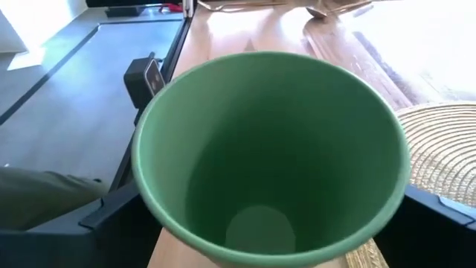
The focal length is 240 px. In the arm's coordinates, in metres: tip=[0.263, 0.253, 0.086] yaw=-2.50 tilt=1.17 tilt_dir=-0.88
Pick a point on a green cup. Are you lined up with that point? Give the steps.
Green cup: pixel (271, 159)
Where the gripper would land if lowered straight down: (268, 235)
Gap right in the image ≈ 0.005 m
Gap up in the image ≈ 0.024 m
Image right, in the arm's axes = (cos(yaw), sin(yaw)) = (cos(-2.50), sin(-2.50)) = (-0.801, -0.598)
Image up, in the arm's axes = (-sin(yaw), cos(yaw)) = (0.598, -0.801)
Move = gap right × image right + gap up × image up = 0.005 × (-0.801, -0.598) + 0.024 × (0.598, -0.801) = (0.010, -0.022) m
New position = tip + move = (0.263, 0.253) + (0.010, -0.022) = (0.273, 0.231) m
Length of the move = √(0.010² + (-0.022)²) = 0.024 m
Lined up (within 0.02 m)? 0.024 ≥ 0.02, so no
